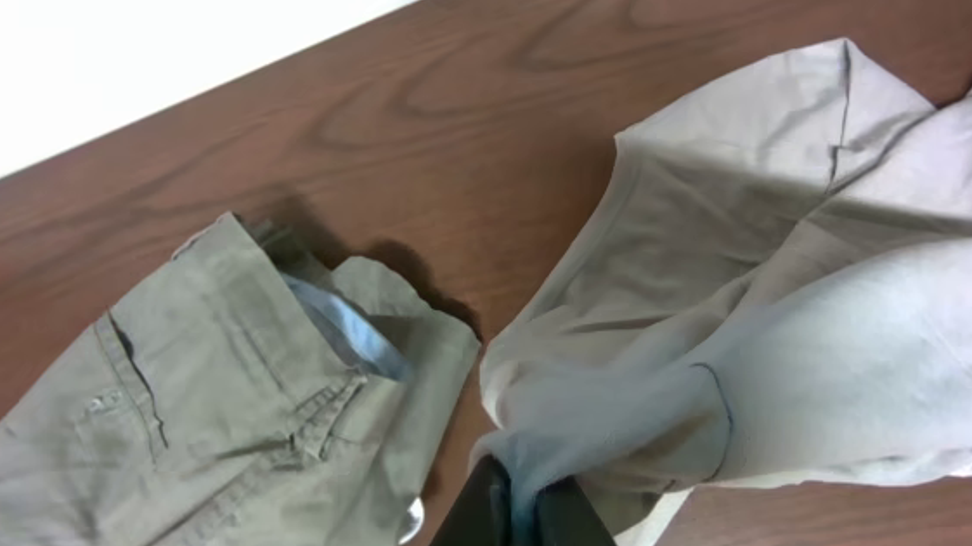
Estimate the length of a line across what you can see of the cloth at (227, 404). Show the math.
Actual size ≈ 26.8 cm
Edges: (18, 404), (453, 404)
Size in the image = 453 - 18 = 435 px
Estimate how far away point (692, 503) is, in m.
0.357
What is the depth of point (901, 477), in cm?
32.1
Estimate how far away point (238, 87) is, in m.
0.544
